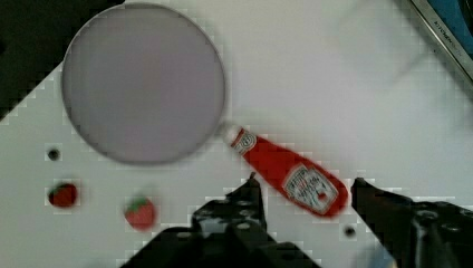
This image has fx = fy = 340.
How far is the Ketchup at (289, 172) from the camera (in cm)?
49.8
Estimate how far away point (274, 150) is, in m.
0.504
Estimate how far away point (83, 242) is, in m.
0.531
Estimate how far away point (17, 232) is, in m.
0.529
